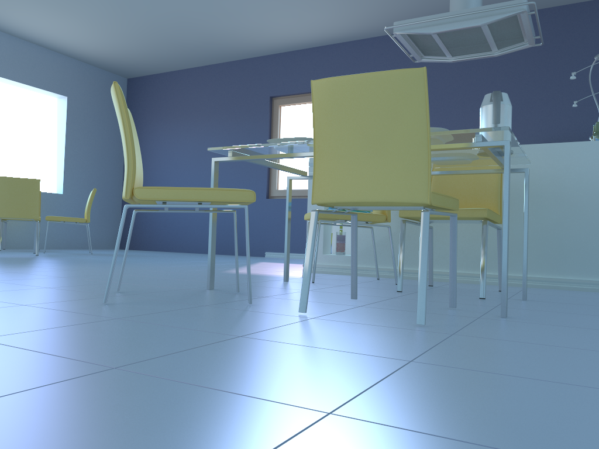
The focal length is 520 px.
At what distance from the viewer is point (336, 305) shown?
1.78 meters

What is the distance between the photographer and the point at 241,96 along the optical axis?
659cm

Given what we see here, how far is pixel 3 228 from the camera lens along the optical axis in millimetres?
6017

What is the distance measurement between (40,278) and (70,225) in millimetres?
4729

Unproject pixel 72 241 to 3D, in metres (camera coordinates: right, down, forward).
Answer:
(-2.99, 0.23, 6.82)

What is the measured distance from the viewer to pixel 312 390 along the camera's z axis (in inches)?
29.8

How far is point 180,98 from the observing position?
7.08 meters

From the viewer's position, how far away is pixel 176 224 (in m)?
7.02

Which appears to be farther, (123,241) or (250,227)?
(123,241)

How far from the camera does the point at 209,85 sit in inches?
270

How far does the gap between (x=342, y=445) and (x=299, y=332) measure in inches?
26.5

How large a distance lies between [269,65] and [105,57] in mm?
2178

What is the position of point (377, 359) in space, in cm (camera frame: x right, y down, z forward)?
(15, 25, 97)

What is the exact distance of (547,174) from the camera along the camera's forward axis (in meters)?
2.85

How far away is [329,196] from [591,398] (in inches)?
36.3

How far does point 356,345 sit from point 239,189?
2.52 ft

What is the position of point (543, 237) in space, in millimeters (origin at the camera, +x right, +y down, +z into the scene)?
(1342, 72, 2851)

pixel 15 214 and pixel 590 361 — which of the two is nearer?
pixel 590 361

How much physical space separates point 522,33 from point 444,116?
6.56ft

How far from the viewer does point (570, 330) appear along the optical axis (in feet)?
4.63

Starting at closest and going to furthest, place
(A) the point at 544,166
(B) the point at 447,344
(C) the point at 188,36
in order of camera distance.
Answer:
1. (B) the point at 447,344
2. (A) the point at 544,166
3. (C) the point at 188,36

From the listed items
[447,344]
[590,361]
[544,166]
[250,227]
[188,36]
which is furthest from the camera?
[250,227]

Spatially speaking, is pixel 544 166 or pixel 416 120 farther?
pixel 544 166
